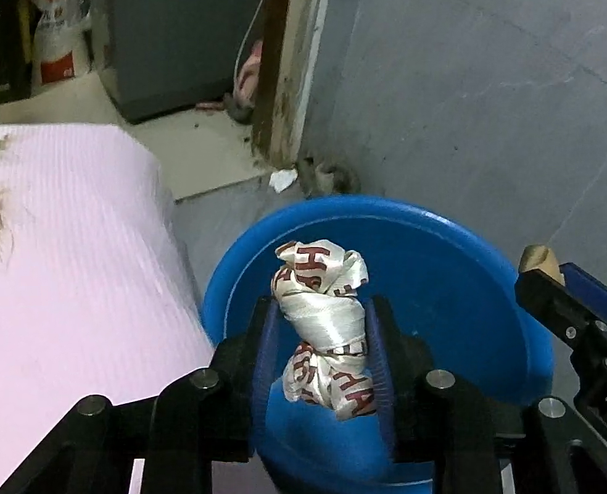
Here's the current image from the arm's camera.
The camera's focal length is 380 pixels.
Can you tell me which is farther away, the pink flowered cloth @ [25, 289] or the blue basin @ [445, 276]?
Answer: It's the blue basin.
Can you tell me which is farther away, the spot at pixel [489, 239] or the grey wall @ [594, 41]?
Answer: It's the spot at pixel [489, 239].
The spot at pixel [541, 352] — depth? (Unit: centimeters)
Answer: The camera is 25.0 centimeters from the spot at pixel [541, 352].
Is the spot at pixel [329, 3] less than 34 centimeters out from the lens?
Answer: No
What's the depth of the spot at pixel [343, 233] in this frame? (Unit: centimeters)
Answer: Maybe 35.8 centimeters.
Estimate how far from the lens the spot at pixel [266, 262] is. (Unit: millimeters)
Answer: Depth: 318 millimeters.
